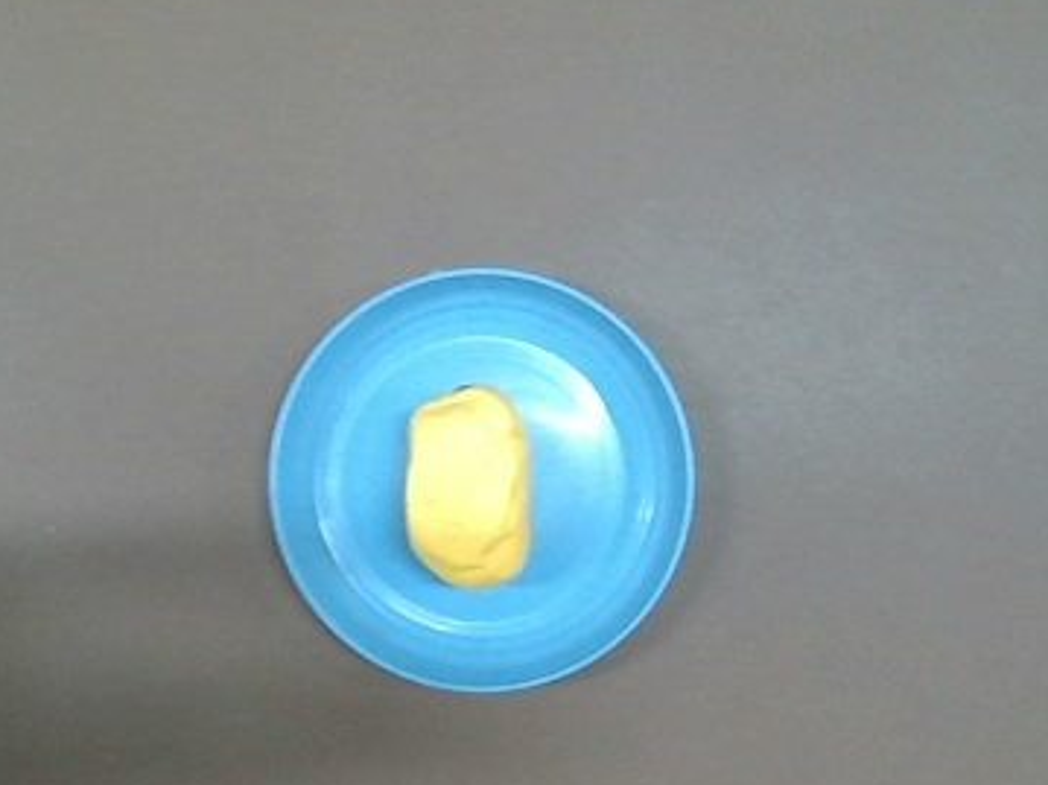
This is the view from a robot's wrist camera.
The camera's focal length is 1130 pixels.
Would the blue plate at (611, 450) overhang the gripper more than the yellow potato does? Return JSON.
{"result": "yes"}

If both were equally far from the lens, would the blue plate at (611, 450) block less of the view behind it than the yellow potato? Return JSON.
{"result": "no"}

